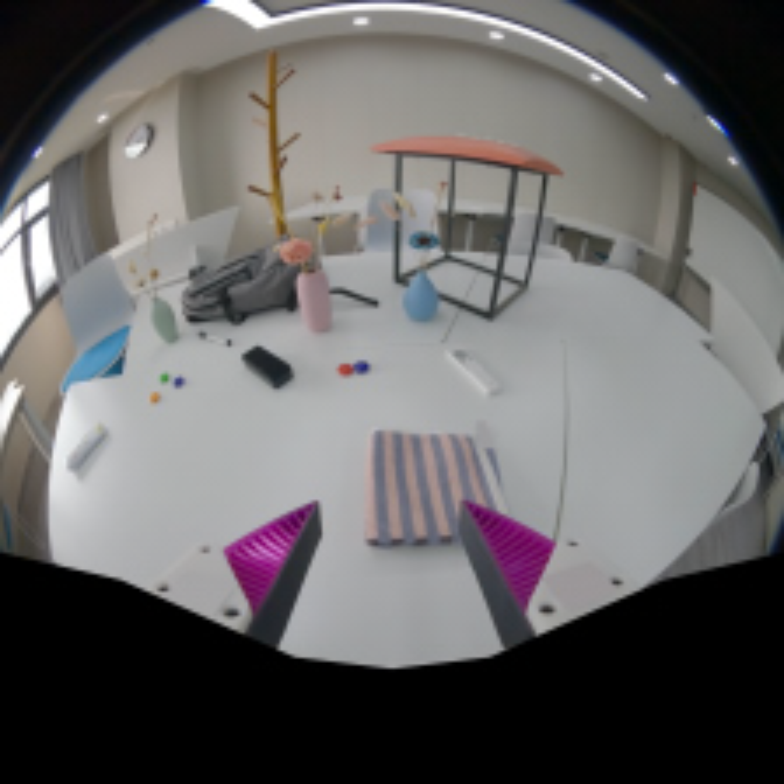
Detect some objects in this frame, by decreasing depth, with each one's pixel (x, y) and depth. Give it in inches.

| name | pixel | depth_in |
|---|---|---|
| wooden coat rack | [274, 194] | 40.9 |
| gray backpack | [253, 281] | 29.3 |
| blue vase | [421, 295] | 28.0 |
| green vase | [162, 316] | 26.0 |
| pink vase | [313, 288] | 25.6 |
| white remote control | [463, 358] | 25.0 |
| striped cloth | [418, 484] | 16.6 |

